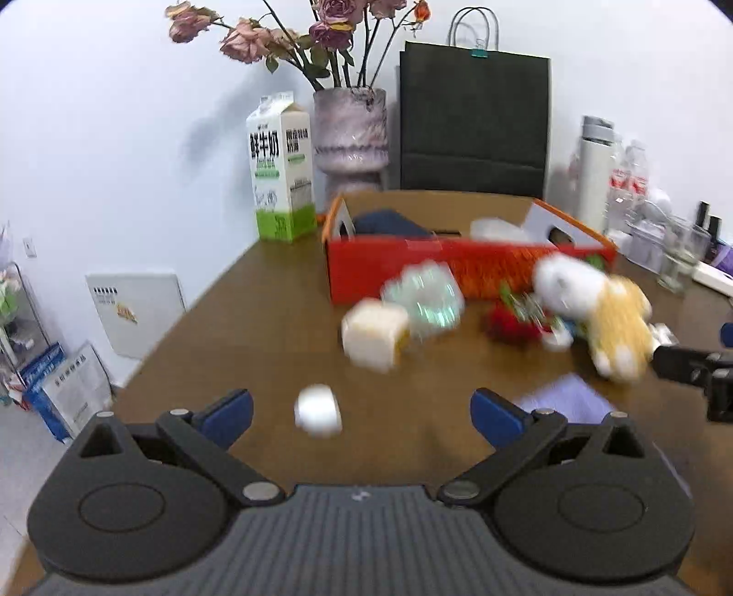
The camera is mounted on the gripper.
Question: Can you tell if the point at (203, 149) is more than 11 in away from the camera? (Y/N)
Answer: Y

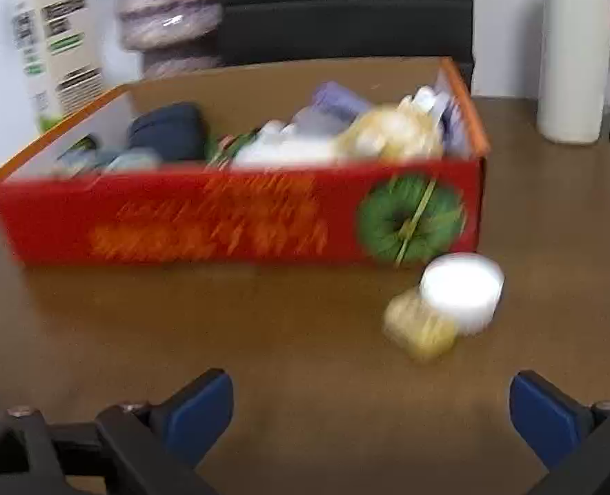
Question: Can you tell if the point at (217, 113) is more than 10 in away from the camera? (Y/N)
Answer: Y

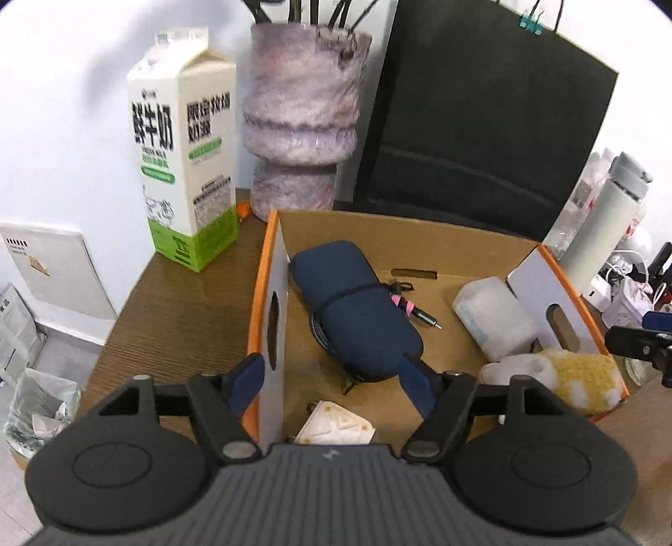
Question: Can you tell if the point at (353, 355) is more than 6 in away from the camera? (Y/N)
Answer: Y

